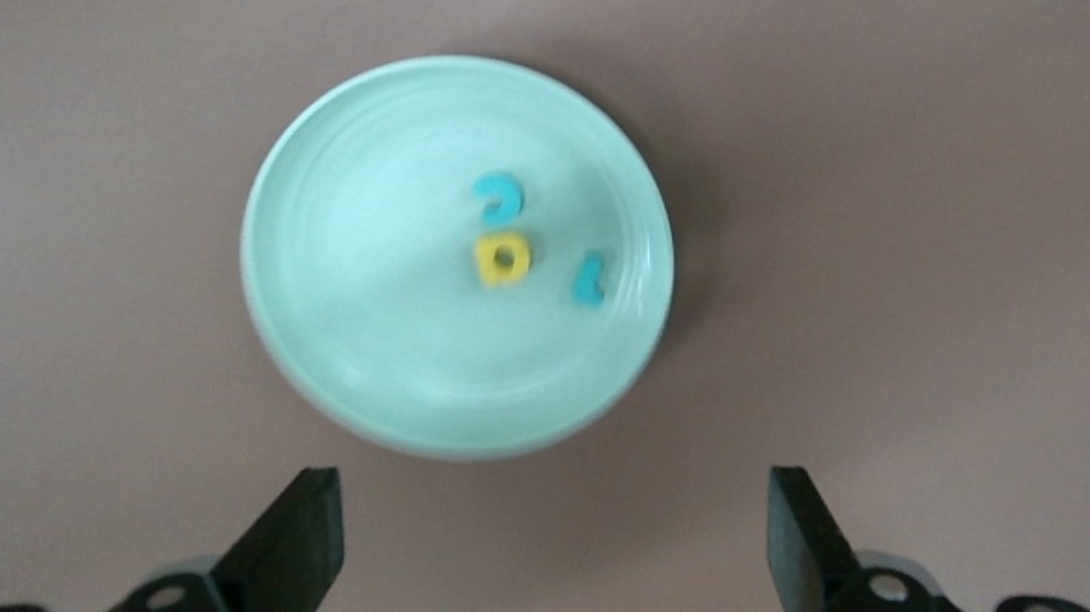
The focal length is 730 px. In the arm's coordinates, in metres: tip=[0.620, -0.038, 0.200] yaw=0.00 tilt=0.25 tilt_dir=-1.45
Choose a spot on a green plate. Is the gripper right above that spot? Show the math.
Green plate: pixel (376, 308)
Spot straight below the gripper: (567, 207)
Offset right in the image: about -0.097 m
Offset up in the image: about -0.048 m
Image right, in the arm's axes = (cos(yaw), sin(yaw)) = (cos(0.00), sin(0.00)) = (1.000, 0.000)
Image up, in the arm's axes = (-sin(yaw), cos(yaw)) = (0.000, 1.000)
Move = offset right * image right + offset up * image up = -0.097 * (1.000, 0.000) + (-0.048) * (0.000, 1.000) = (-0.097, -0.048) m
New position = tip + move = (0.620, -0.038) + (-0.097, -0.048) = (0.523, -0.086) m
Length of the move = sqrt((-0.097)^2 + (-0.048)^2) = 0.108 m
Lined up (within 0.02 m)? 0.108 >= 0.02, so no
